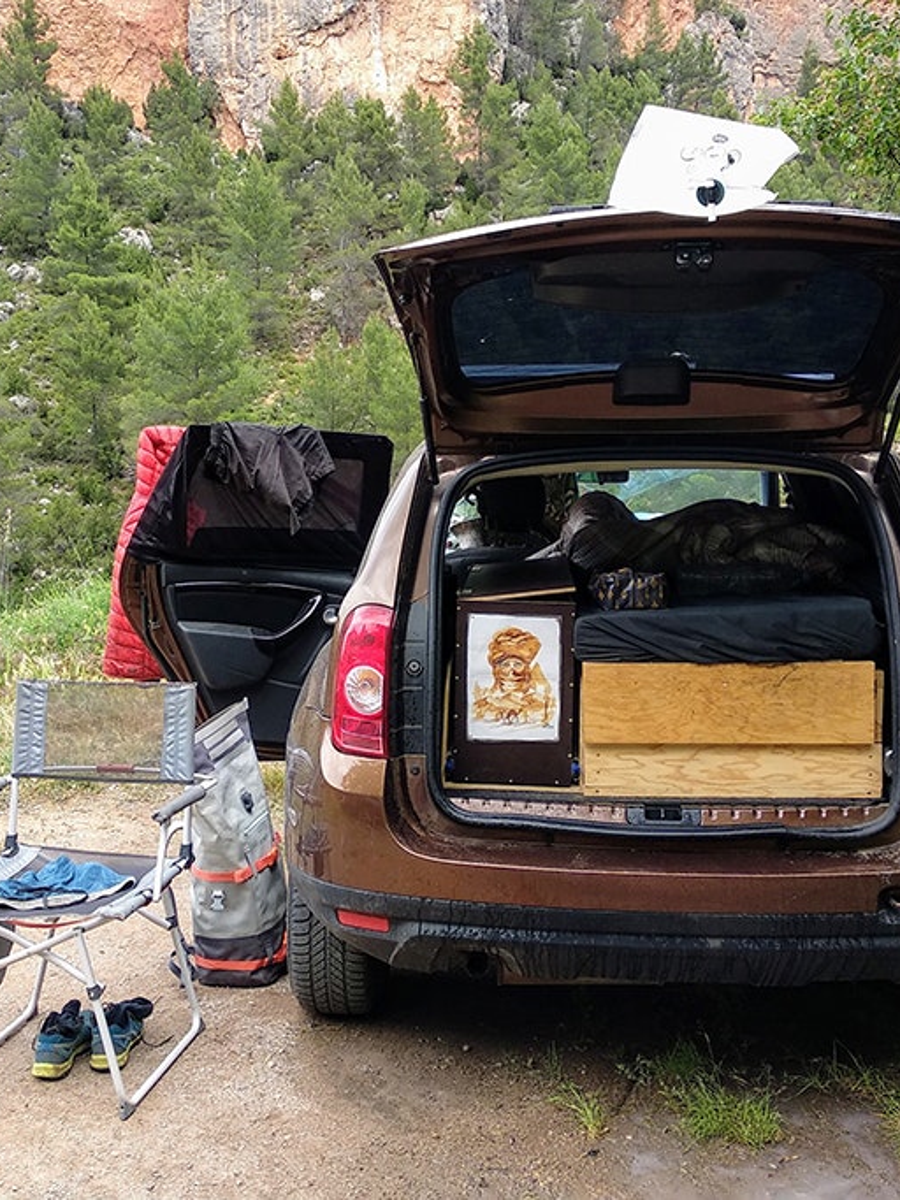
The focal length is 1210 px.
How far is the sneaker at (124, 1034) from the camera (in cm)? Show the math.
Edges: (121, 1000), (121, 1069)
True size across the line of sight ~ 18.0 cm
Size in the image = 1069 - 1000 = 69 px
Distance from the camera = focal length * true size / size in the image = 1210 * 18.0 / 69 = 315.7 cm
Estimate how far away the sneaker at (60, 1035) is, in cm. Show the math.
Edges: (84, 1010), (31, 1075)
True size across the line of sight ~ 21.0 cm
Size in the image = sqrt((84 - 31)**2 + (1075 - 1010)**2) = 84 px
Distance from the camera = focal length * true size / size in the image = 1210 * 21.0 / 84 = 302.5 cm
